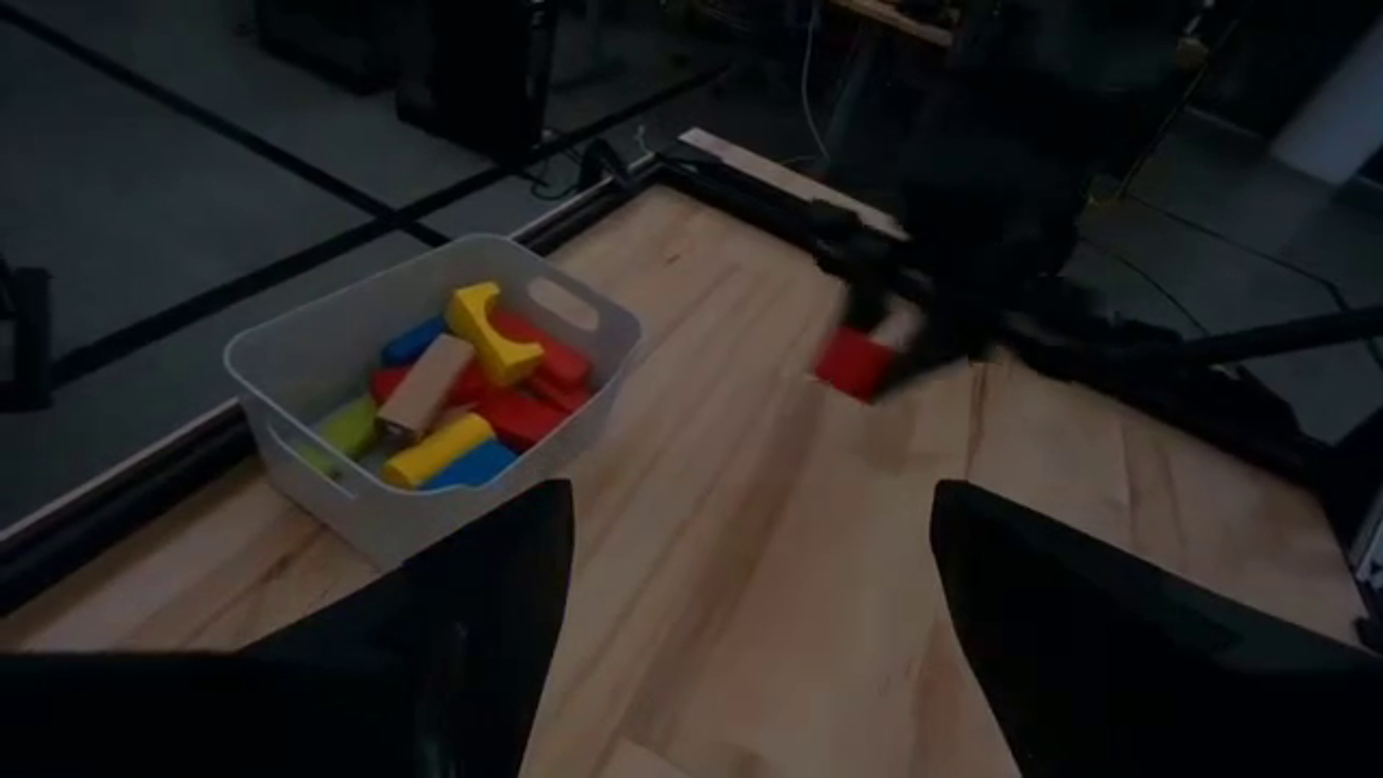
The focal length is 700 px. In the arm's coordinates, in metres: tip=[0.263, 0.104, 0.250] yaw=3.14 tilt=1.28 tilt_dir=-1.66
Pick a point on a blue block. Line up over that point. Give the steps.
Blue block: pixel (400, 353)
Where the gripper would land: below the image
Gap right in the image: about -0.143 m
Gap up in the image: about 0.281 m
Image right, in the arm's axes = (cos(yaw), sin(yaw)) = (cos(3.14), sin(3.14)) = (-1.000, 0.002)
Image up, in the arm's axes = (-sin(yaw), cos(yaw)) = (-0.002, -1.000)
Move = gap right * image right + gap up * image up = -0.143 * (-1.000, 0.002) + 0.281 * (-0.002, -1.000) = (0.142, -0.281) m
Goal = tip + move = (0.263, 0.104) + (0.142, -0.281) = (0.405, -0.177) m
Distance to move = sqrt(0.142^2 + (-0.281)^2) = 0.315 m
Lined up to begin with (within 0.02 m)? 0.315 >= 0.02, so no
